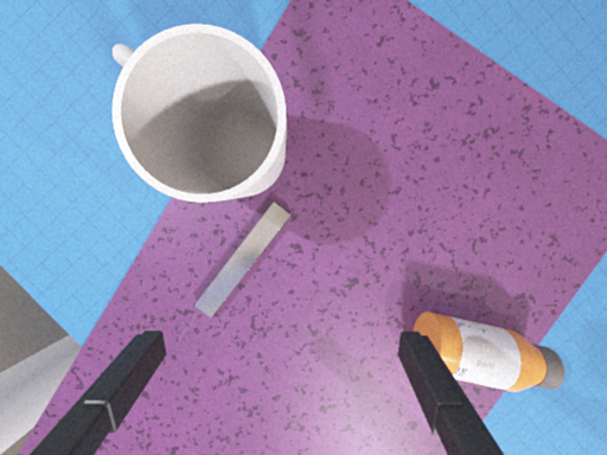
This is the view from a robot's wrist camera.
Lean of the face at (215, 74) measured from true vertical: 4°
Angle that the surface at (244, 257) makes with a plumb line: 90°
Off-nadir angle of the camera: 4°
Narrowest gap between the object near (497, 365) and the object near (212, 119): 15.4 cm
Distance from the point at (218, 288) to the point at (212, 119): 13.2 cm
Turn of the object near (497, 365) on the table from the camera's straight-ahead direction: 73°
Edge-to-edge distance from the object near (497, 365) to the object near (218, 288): 13.1 cm
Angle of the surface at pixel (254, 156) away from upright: 90°
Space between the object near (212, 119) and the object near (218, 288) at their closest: 1.2 cm
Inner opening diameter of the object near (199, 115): 7.3 cm
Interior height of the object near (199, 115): 8.7 cm
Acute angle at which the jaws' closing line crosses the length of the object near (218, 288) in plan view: 52°
